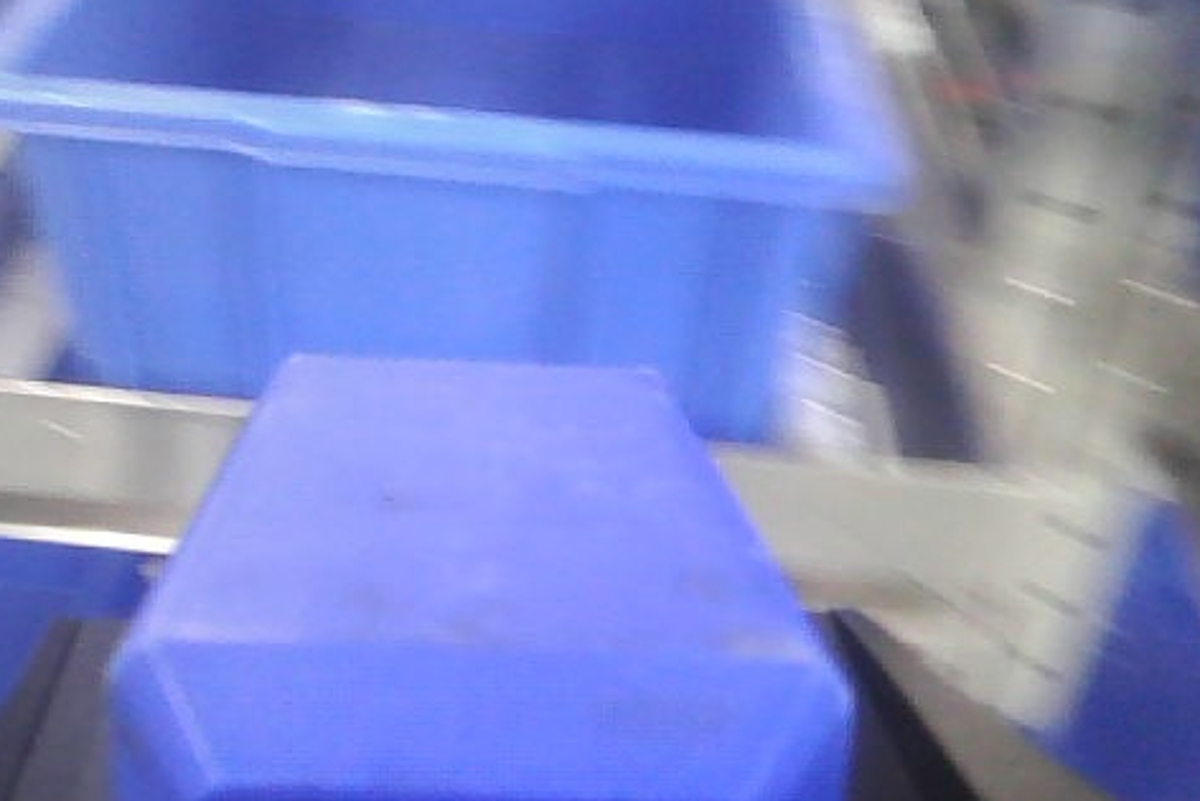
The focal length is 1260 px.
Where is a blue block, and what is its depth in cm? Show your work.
Pixel: (481, 703)
Opposite edges: (115, 684), (845, 684)
Apparent size = 845 - 115 = 730 px
Actual size: about 4.3 cm
Distance from the camera = focal length * actual size / apparent size = 1260 * 4.3 / 730 = 7.4 cm
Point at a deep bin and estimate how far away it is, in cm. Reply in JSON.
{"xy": [463, 75], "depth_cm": 87.8}
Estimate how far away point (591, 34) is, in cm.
91.8
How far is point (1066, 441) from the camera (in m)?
0.554
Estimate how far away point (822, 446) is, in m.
0.553
